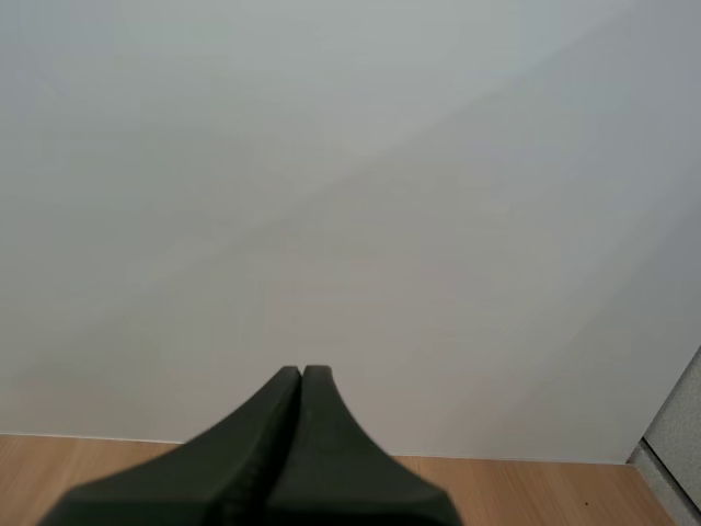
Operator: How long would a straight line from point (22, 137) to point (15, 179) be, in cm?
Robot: Approx. 3.6 cm.
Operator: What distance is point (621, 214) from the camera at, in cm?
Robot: Approx. 36.4 cm.
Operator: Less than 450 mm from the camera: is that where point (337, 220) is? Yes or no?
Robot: Yes.
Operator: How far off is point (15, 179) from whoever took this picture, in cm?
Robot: Approx. 32.7 cm.
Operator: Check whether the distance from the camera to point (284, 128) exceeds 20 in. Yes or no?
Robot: No.
